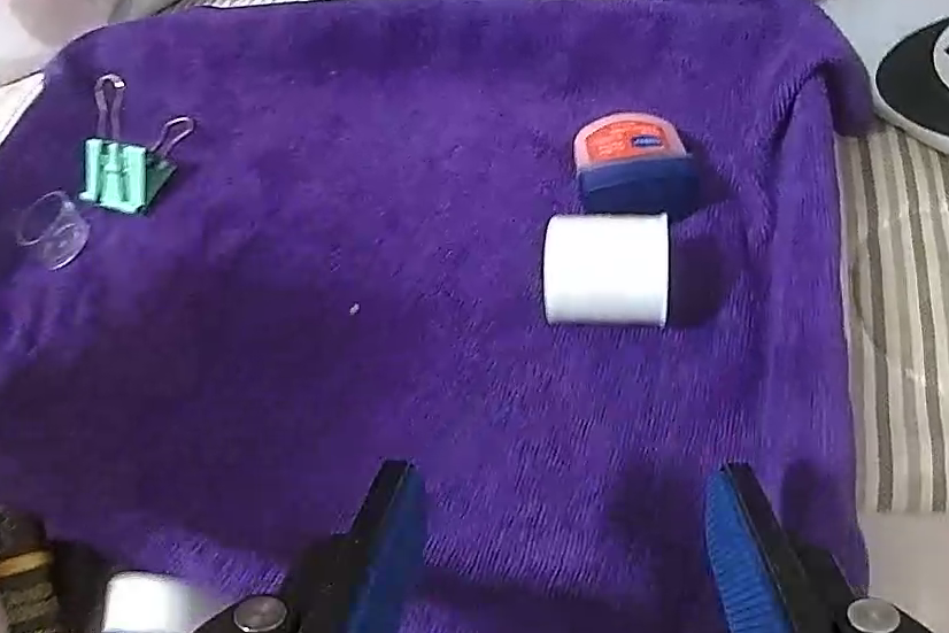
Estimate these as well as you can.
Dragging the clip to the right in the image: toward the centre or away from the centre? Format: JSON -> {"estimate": "toward the centre"}
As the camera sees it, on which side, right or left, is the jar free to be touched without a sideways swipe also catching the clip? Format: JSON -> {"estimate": "right"}
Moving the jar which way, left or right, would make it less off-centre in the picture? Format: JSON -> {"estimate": "left"}
